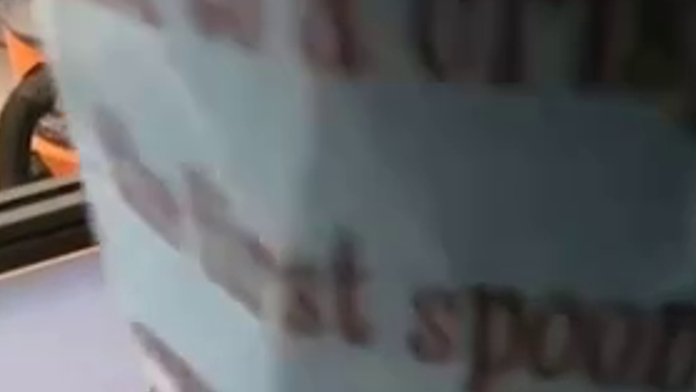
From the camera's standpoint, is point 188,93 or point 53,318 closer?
point 188,93

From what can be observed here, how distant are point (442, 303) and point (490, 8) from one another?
1.7 centimetres

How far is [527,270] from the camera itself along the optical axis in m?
0.045

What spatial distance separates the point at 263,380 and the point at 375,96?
0.020 m

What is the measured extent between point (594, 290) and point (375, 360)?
0.013 m

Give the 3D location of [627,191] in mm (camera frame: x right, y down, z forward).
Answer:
(14, 0, 43)

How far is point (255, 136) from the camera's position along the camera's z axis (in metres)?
0.045

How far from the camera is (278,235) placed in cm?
4.7

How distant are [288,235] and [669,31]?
0.023 m

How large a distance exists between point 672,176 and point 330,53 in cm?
1.9

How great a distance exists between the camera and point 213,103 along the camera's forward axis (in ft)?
0.147

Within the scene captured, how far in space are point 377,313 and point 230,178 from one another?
12 mm

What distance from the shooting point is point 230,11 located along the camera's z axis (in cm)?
4.2

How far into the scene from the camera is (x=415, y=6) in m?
0.040

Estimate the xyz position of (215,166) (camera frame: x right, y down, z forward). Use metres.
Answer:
(-0.008, -0.002, 0.046)

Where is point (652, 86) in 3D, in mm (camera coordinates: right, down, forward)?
(15, -5, 41)

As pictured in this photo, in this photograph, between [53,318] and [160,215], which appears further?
[53,318]

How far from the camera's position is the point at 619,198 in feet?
0.141

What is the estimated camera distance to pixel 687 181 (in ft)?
0.139

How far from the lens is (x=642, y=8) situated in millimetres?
39
